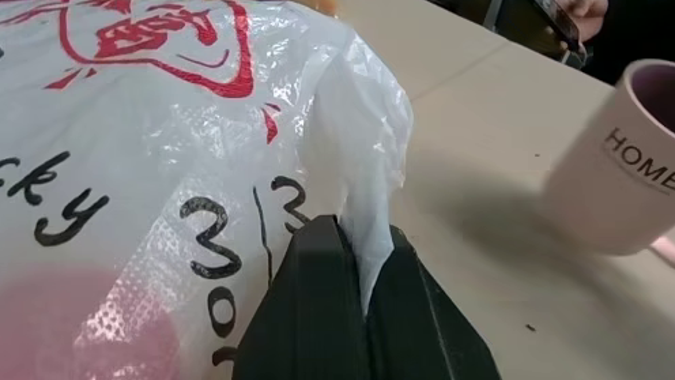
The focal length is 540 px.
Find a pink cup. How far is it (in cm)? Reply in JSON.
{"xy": [644, 165], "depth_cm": 28.1}
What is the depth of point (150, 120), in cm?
11.2
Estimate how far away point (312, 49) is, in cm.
13.7
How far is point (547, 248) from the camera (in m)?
0.35
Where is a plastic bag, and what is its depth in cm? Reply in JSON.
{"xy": [87, 175], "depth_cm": 9.9}
